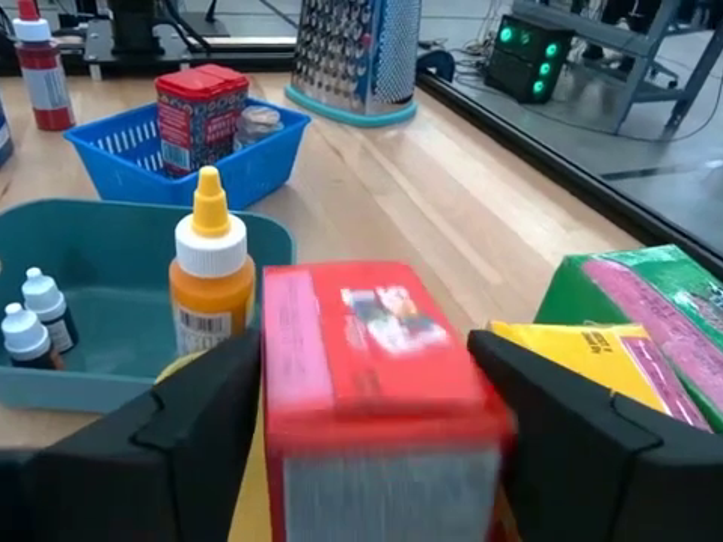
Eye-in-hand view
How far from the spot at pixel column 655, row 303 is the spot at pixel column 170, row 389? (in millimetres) 124 millimetres
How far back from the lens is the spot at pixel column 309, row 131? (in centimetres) 52.1 centimetres
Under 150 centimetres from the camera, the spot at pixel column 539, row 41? no
